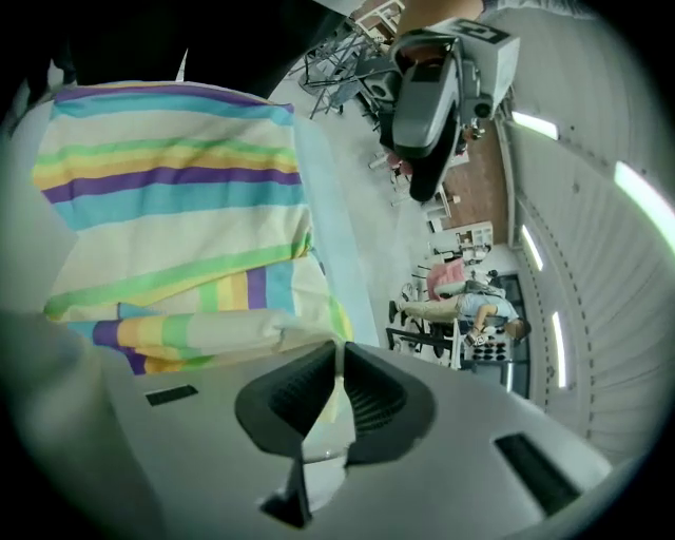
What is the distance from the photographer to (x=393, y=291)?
1.97 meters

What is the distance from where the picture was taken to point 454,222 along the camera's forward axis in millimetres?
3989

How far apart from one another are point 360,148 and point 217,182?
2442 millimetres

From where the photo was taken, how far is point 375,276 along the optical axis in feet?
5.61

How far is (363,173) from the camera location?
187.4 centimetres

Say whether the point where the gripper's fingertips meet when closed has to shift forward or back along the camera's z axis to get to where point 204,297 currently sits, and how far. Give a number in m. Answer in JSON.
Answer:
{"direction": "forward", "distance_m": 0.034}

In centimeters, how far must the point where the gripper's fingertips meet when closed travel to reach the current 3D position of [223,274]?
14.5

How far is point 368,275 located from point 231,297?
1.50 meters

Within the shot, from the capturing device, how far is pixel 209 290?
0.15 metres

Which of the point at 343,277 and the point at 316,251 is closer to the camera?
the point at 316,251

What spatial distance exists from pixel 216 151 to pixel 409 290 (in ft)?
8.50

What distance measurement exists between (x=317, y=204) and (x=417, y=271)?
2.88 metres

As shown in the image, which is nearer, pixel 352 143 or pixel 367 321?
pixel 367 321

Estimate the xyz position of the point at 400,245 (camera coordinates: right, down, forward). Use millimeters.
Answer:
(914, -340, 2346)

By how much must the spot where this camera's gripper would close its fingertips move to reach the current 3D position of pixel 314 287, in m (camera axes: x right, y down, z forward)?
(-0.031, -0.023, 0.129)

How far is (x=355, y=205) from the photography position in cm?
163.3

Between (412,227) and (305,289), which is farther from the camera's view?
(412,227)

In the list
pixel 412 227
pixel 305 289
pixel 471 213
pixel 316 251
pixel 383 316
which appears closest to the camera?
pixel 305 289

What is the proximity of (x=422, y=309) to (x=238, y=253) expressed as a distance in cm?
203.1

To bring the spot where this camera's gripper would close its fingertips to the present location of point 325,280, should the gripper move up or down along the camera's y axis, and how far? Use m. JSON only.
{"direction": "up", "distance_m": 0.033}

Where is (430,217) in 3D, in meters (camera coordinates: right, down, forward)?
(2.454, -1.351, 3.904)

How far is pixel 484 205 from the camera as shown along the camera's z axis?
326.5 centimetres

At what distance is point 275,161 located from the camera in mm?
221

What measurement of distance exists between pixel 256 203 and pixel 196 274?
12.0 centimetres

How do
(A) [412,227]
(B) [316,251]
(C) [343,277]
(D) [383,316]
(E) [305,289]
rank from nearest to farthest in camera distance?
(E) [305,289]
(B) [316,251]
(C) [343,277]
(D) [383,316]
(A) [412,227]

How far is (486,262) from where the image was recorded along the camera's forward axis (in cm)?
366.6

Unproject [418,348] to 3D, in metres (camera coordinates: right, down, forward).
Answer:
(1.302, 1.364, 2.358)
